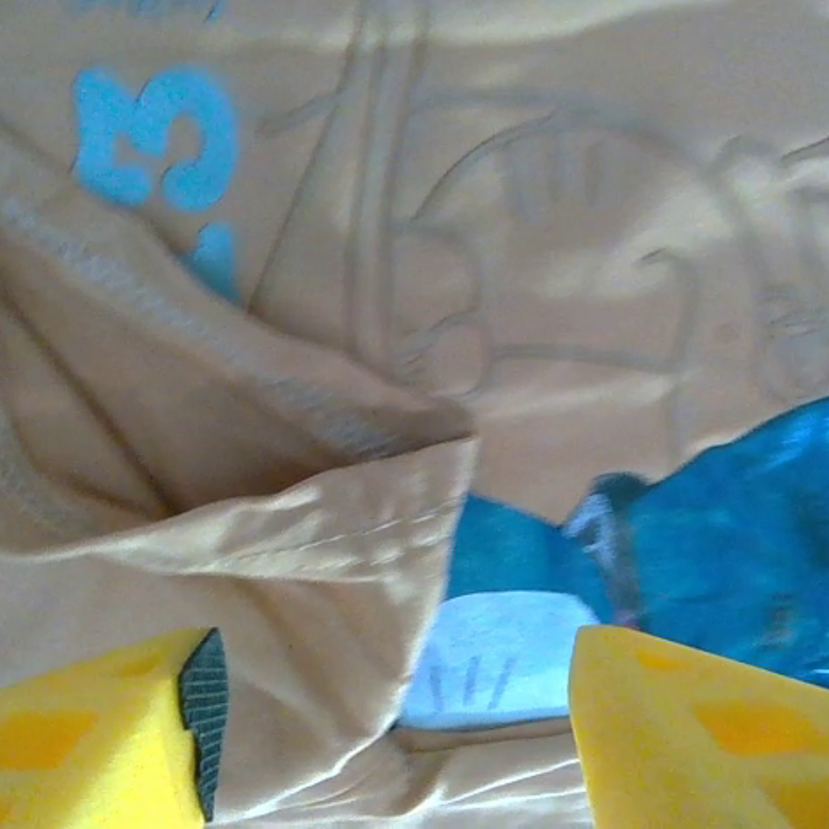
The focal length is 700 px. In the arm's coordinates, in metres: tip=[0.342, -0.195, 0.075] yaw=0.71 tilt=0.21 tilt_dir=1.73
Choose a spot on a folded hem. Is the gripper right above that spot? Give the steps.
Folded hem: pixel (172, 395)
Spot straight below the gripper: (374, 540)
Error right in the picture ≈ -0.037 m
Error up in the picture ≈ 0.024 m
Picture right, in the arm's axes = (cos(yaw), sin(yaw)) = (cos(0.71), sin(0.71)) = (0.758, 0.652)
Picture up, in the arm's axes = (-sin(yaw), cos(yaw)) = (-0.652, 0.758)
Move = error right × picture right + error up × picture up = -0.037 × (0.758, 0.652) + 0.024 × (-0.652, 0.758) = (-0.044, -0.006) m
Target = tip + move = (0.342, -0.195) + (-0.044, -0.006) = (0.298, -0.201) m
Distance to move = √((-0.044)² + (-0.006)²) = 0.044 m
Lined up (within 0.02 m)? 0.044 ≥ 0.02, so no
